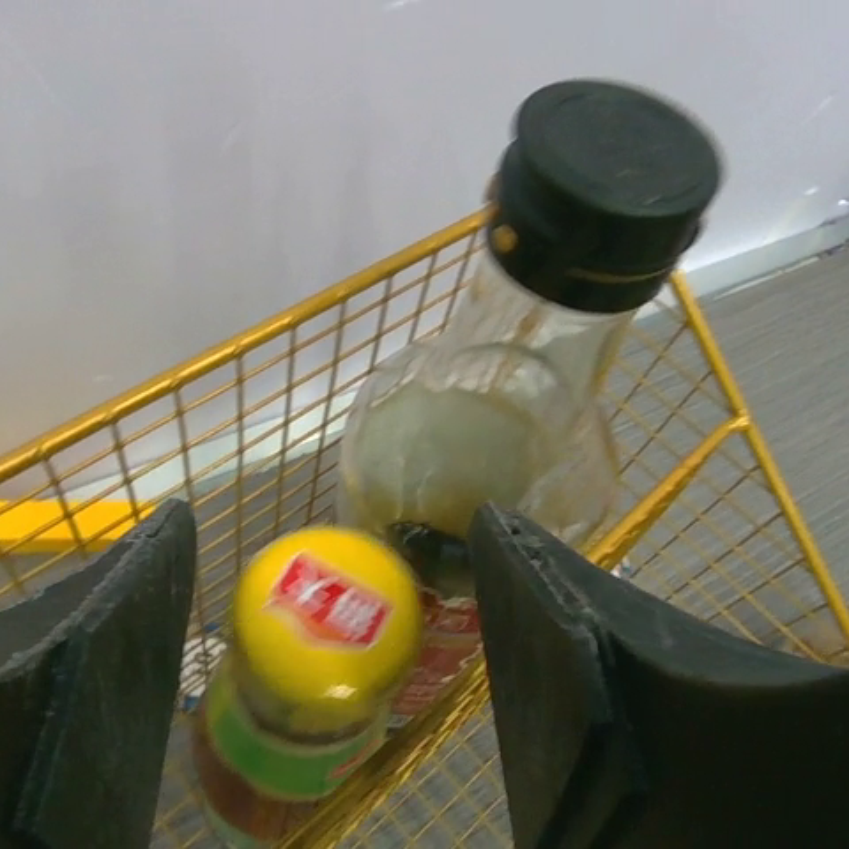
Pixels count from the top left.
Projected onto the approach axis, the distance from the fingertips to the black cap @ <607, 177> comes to 0.009 metres.
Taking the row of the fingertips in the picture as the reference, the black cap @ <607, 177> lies above it.
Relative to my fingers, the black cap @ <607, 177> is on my right.
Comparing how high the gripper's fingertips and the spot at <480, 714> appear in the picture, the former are higher.
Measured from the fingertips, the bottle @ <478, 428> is 0.032 metres away.
